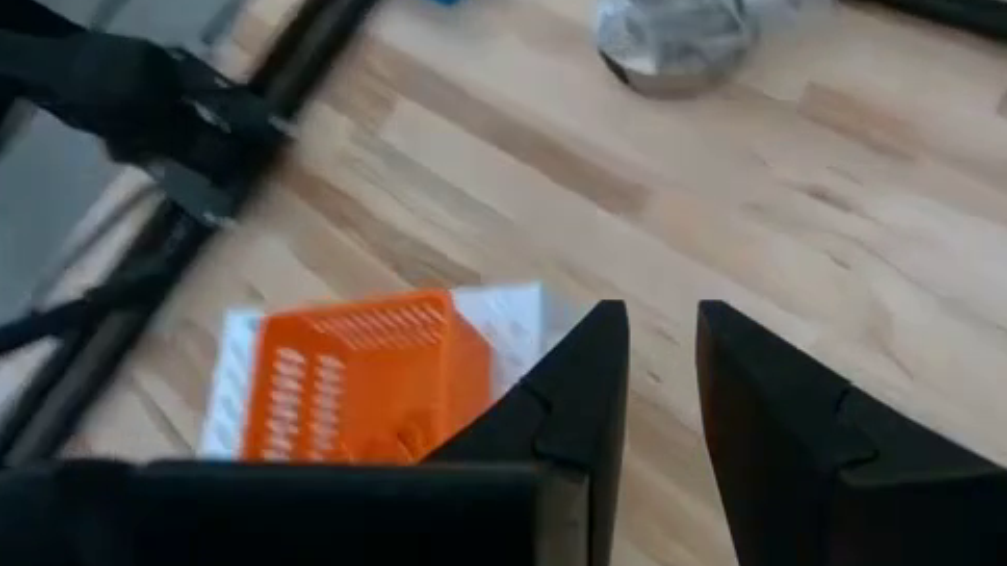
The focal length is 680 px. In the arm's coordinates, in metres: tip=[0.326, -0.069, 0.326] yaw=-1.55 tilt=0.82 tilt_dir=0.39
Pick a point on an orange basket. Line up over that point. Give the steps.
Orange basket: pixel (373, 367)
Spot straight below the gripper: (821, 444)
Error right in the image ≈ -0.216 m
Error up in the image ≈ 0.037 m
Image right, in the arm's axes = (cos(yaw), sin(yaw)) = (cos(-1.55), sin(-1.55)) = (0.021, -1.000)
Image up, in the arm's axes = (-sin(yaw), cos(yaw)) = (1.000, 0.021)
Move = error right * image right + error up * image up = -0.216 * (0.021, -1.000) + 0.037 * (1.000, 0.021) = (0.032, 0.217) m
Target = tip + move = (0.326, -0.069) + (0.032, 0.217) = (0.358, 0.148) m
Length of the move = sqrt(0.032^2 + 0.217^2) = 0.219 m
Lined up already (within 0.02 m)? 0.219 >= 0.02, so no
